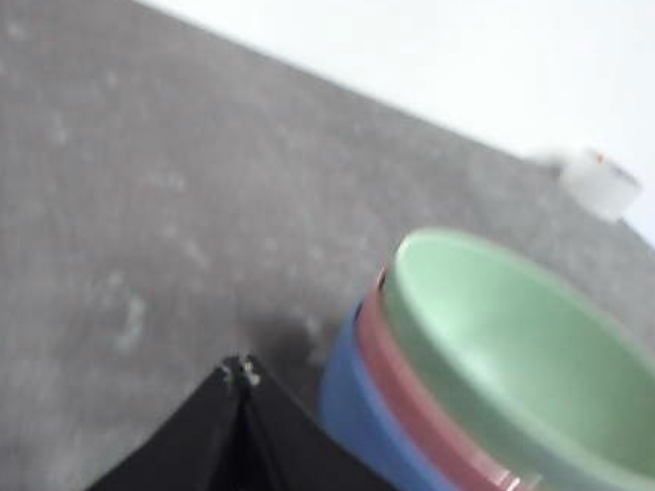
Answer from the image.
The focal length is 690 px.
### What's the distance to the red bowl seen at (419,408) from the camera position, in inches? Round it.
10 in or so.

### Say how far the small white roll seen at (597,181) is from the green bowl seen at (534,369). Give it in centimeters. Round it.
Just about 80 cm.

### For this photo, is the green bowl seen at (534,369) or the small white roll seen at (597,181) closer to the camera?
Should be the green bowl.

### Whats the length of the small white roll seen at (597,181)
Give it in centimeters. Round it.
12 cm, roughly.

